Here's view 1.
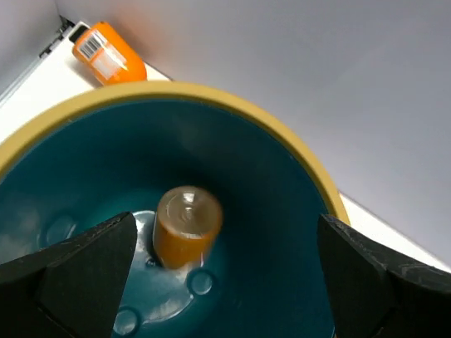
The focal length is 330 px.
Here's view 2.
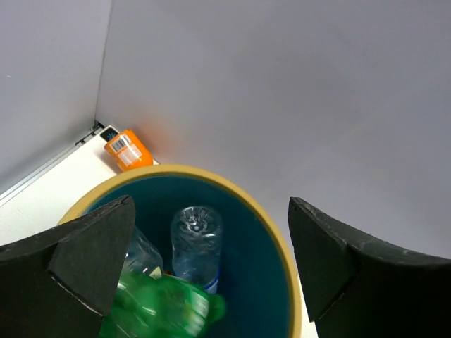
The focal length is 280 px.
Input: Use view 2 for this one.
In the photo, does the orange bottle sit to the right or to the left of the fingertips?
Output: left
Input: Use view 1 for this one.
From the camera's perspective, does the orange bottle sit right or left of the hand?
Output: left
